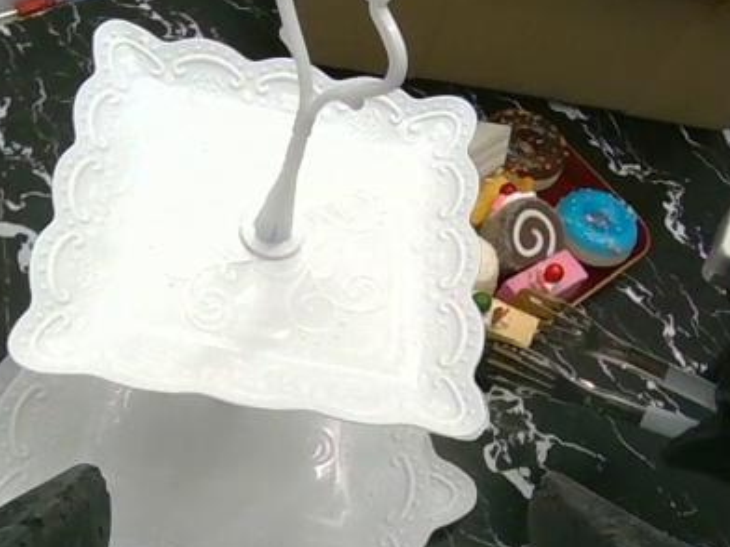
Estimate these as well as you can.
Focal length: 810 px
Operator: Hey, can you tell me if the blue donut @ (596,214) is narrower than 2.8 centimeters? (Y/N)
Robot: N
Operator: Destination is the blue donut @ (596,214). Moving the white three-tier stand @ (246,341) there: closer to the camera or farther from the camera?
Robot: farther
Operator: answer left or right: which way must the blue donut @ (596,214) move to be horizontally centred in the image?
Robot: left
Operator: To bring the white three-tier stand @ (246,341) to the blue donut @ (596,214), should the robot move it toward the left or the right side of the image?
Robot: right
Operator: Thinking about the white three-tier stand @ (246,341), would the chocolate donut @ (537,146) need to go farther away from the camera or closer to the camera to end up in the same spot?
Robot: closer
